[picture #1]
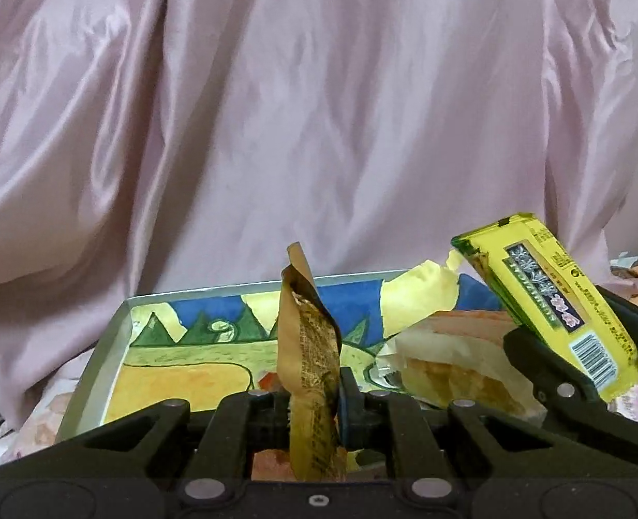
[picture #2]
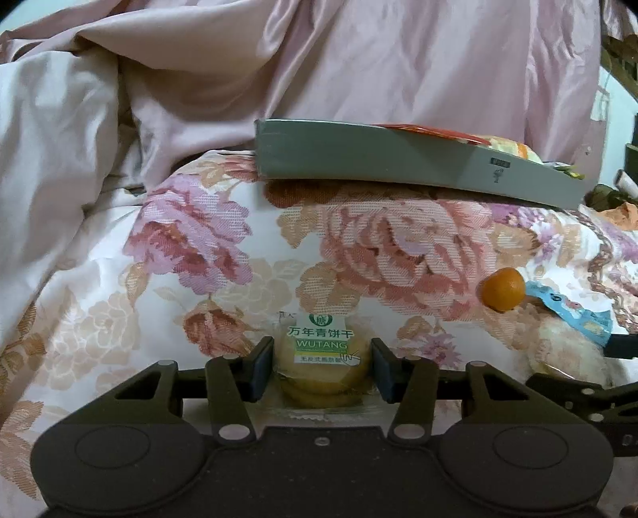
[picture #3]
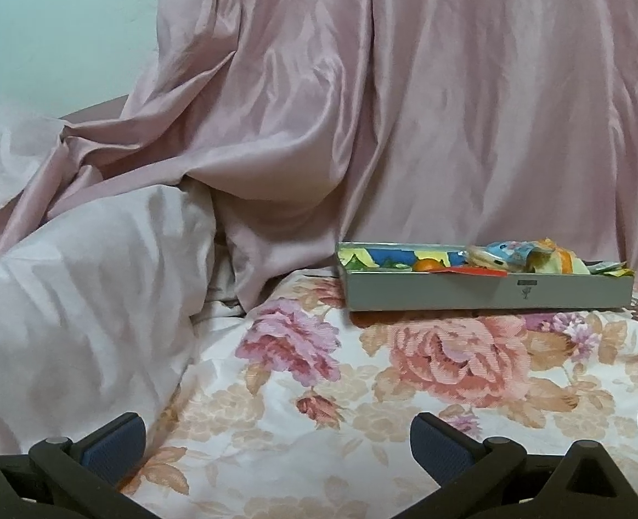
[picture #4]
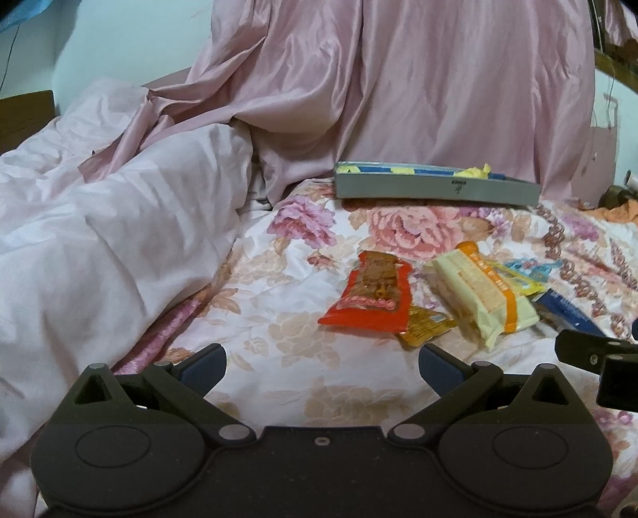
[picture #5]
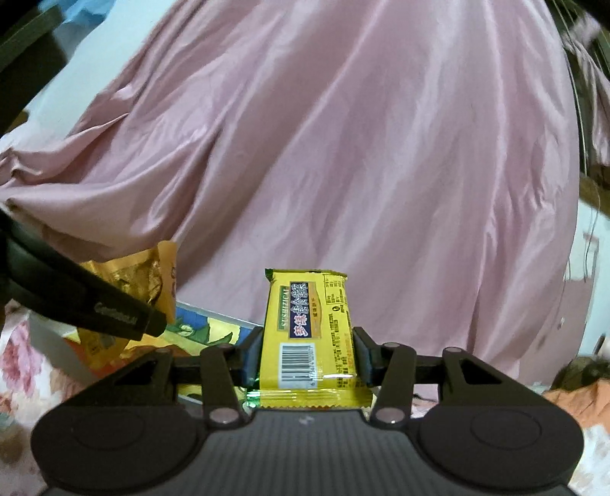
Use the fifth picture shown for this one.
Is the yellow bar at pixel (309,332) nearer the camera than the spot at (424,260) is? yes
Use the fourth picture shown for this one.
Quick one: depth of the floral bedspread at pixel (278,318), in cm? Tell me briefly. 30.2cm or so.
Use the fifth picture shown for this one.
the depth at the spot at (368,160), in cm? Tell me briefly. 44.5cm from the camera.
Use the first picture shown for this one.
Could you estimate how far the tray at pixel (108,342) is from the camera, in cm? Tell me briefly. Roughly 29.2cm.
